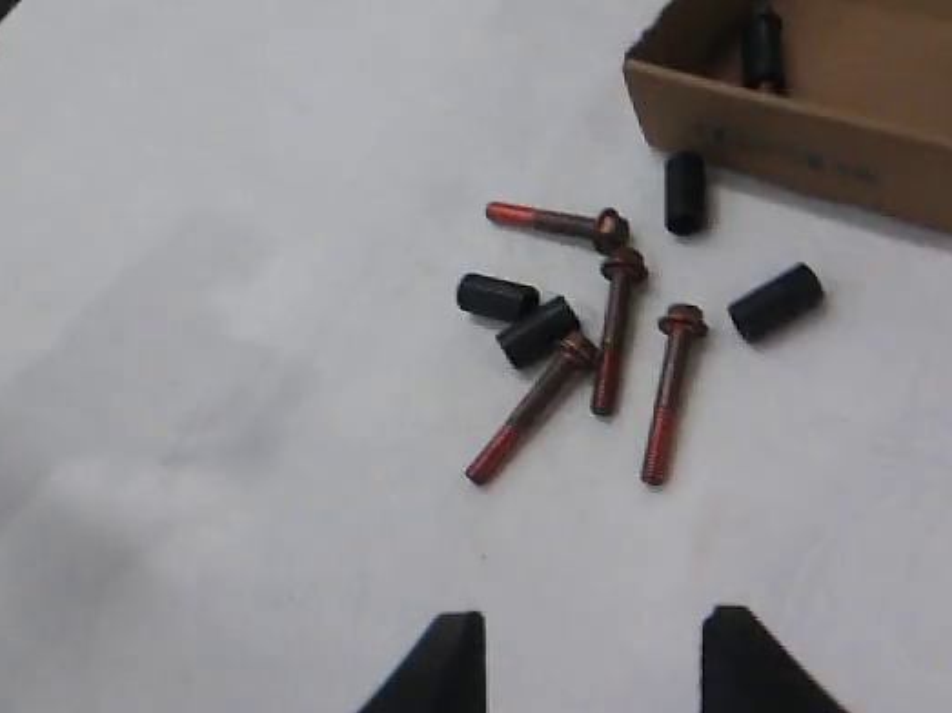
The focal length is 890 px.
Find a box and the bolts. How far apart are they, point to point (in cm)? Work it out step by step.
Box: at (849, 135), depth ~ 33.9 cm
Bolts: at (668, 391), depth ~ 34.9 cm
Offset in the image plane ~ 11.8 cm
Depth offset = 34.9 - 33.9 = 1.0 cm
Total distance = sqrt(offset in the image plane**2 + depth offset**2) = sqrt(11.8**2 + 1.0**2) = 11.8 cm
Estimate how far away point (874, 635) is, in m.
0.295
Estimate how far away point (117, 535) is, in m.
0.401
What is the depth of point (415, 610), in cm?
34.4
